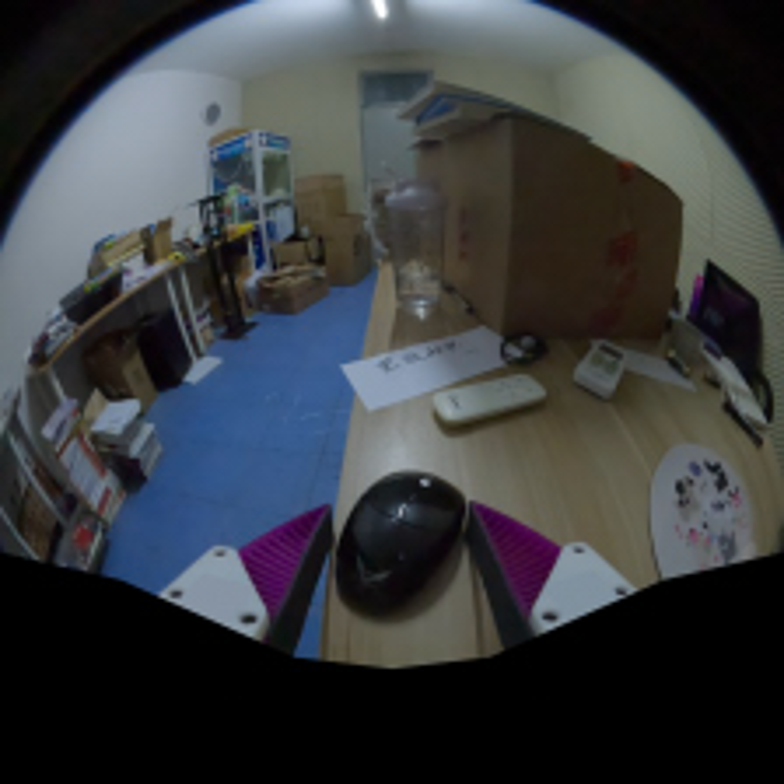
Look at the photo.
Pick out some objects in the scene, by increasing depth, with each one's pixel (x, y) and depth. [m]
1. small white device: [579, 582], 0.068 m
2. small white device: [218, 586], 0.069 m
3. white remote control: [470, 404], 0.278 m
4. small white device: [600, 372], 0.308 m
5. large cardboard box: [547, 232], 0.310 m
6. white paper sheet: [383, 379], 0.339 m
7. clear plastic pitcher: [414, 208], 0.372 m
8. large cardboard box: [288, 295], 2.320 m
9. large cardboard box: [320, 201], 2.547 m
10. large cardboard box: [348, 257], 2.816 m

